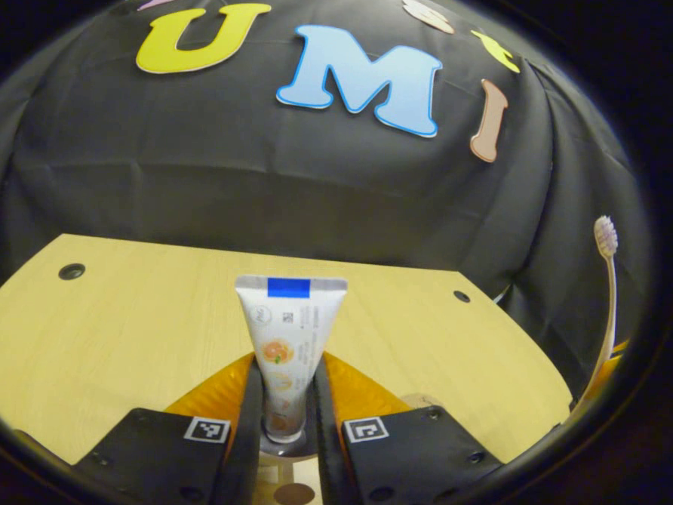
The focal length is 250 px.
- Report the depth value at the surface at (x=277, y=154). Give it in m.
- Roughly 0.476 m from the viewpoint.
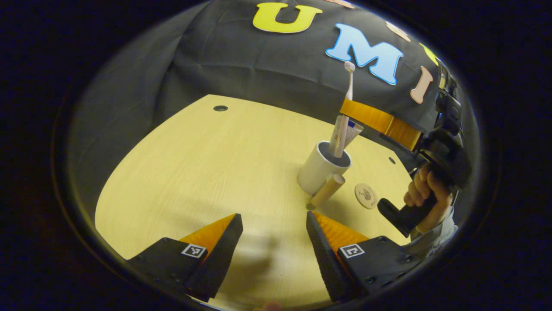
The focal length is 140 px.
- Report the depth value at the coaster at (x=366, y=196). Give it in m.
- Roughly 0.340 m from the viewpoint.
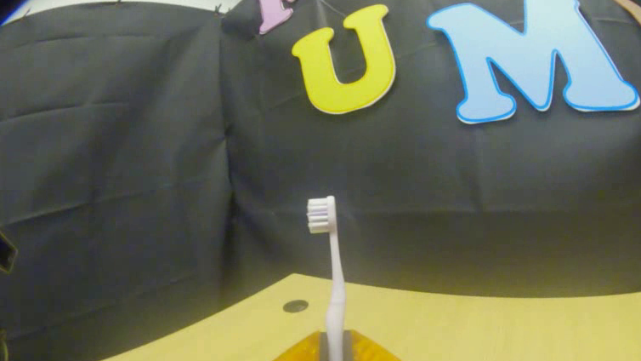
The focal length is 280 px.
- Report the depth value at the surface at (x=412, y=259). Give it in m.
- Roughly 0.533 m from the viewpoint.
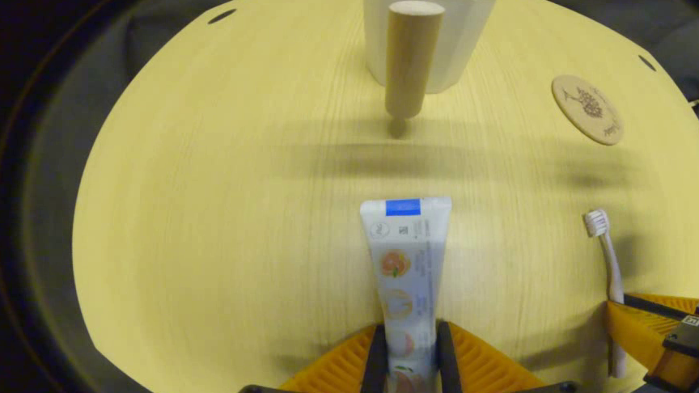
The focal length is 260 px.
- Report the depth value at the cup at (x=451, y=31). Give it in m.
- Roughly 0.113 m from the viewpoint.
